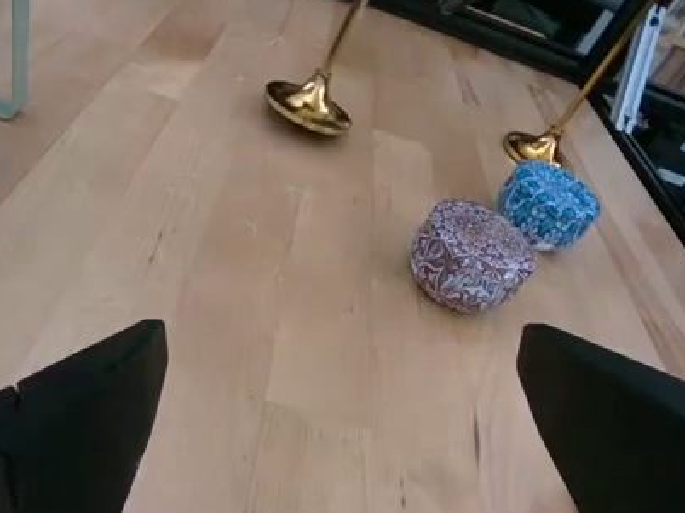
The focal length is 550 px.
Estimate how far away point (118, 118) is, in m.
0.34
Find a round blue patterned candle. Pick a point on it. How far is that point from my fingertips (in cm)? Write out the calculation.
Where the fingertips would meet: pixel (340, 345), depth ~ 11.0 cm
Round blue patterned candle: pixel (547, 201), depth ~ 36.7 cm
Ahead = object depth - fingertip depth = 36.7 - 11.0 = 25.7 cm
Right of the fingertips ~ 16.2 cm
Down from the fingertips ~ -5.1 cm
Total distance = sqrt(ahead**2 + right**2 + down**2) = sqrt(25.7**2 + 16.2**2 + (-5.1)**2) = 30.8 cm
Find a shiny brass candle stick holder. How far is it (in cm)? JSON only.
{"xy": [302, 101], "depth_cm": 39.6}
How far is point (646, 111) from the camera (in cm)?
72.4
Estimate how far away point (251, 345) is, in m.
0.25
